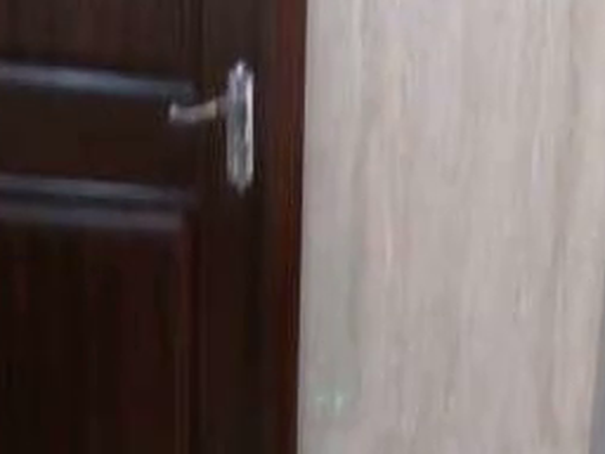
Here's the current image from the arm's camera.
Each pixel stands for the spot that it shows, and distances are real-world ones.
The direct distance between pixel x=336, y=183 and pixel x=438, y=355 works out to 28 centimetres.
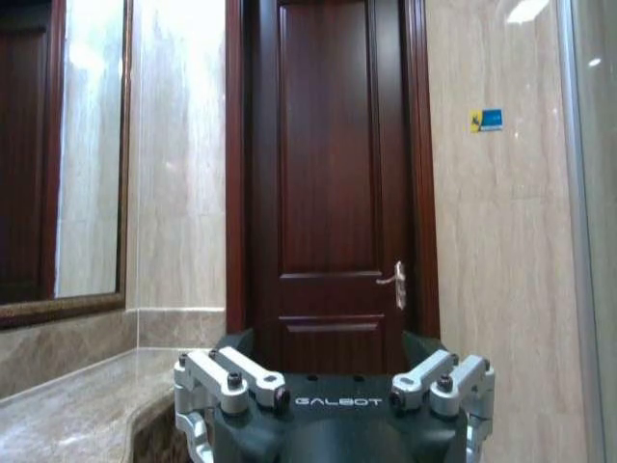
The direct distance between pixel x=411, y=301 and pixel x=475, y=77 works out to 73 centimetres.
